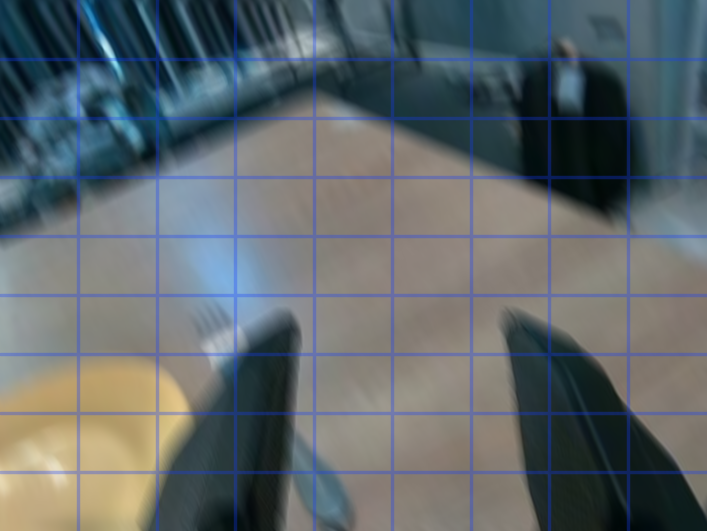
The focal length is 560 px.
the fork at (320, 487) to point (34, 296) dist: 37.8 cm
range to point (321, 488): 23.0 cm
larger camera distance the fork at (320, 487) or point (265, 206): Point (265, 206)
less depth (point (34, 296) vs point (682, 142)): Point (34, 296)
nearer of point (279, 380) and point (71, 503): Point (279, 380)
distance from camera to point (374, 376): 27.6 cm
